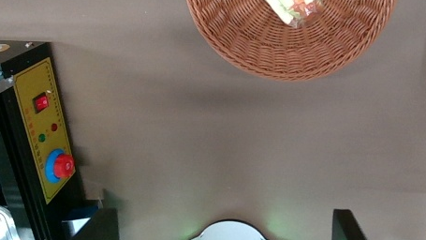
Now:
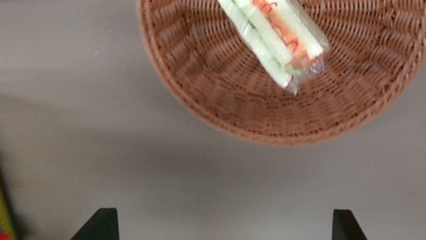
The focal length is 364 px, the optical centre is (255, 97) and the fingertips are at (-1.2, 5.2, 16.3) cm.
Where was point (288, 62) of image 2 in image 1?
[291, 6]
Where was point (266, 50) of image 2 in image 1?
out of view
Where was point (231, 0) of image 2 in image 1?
out of view
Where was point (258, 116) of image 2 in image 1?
[269, 59]
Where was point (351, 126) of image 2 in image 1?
[338, 64]
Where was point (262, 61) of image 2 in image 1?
[273, 8]
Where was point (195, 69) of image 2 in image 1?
[222, 23]
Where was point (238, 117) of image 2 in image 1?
[254, 59]
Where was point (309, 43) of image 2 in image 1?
out of view
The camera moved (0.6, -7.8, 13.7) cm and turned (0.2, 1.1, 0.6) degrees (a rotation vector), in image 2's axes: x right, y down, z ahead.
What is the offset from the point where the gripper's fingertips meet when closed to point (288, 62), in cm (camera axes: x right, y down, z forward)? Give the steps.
Match in image 1: (291, 6)
Lens distortion: small
With the camera's turn undone = (291, 6) rotated by (-0.2, -1.1, -0.6) degrees = (283, 7)
Shift in y = 7 - 62 = -55 px
Pixels from centre = 7 - 97 = -90 px
Depth = (focal length * move down - pixels from centre * move ahead) / shift = (364 * (-7.8) - (-90) * 13.7) / (-55) = (-2839.2 - (-1233)) / (-55) = -1606.2 / (-55) = 29.2 cm
Right of the camera = (x - centre x) * depth / focal length = (288 - 255) * 29.2 / 364 = 2.6 cm
Down from the camera = (y - centre y) * depth / focal length = (62 - 97) * 29.2 / 364 = -2.8 cm
From the fingertips = (right, down, depth) - fingertips = (2.6, -2.8, 29.2) - (-1.2, 5.2, 16.3) = (3.8, -8.0, 12.9) cm
Between the fingers? no
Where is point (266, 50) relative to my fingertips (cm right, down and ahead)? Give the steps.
Match in image 1: out of view, so can't triangulate
Depth by eye: about 30.7 cm
Right of the camera = (x - centre x) * depth / focal length = (266 - 255) * 30.7 / 364 = 0.9 cm
Down from the camera = (y - centre y) * depth / focal length = (50 - 97) * 30.7 / 364 = -4.0 cm
From the fingertips = (right, down, depth) - fingertips = (0.9, -4.0, 30.7) - (-1.2, 5.2, 16.3) = (2.1, -9.2, 14.4) cm
Between the fingers? no
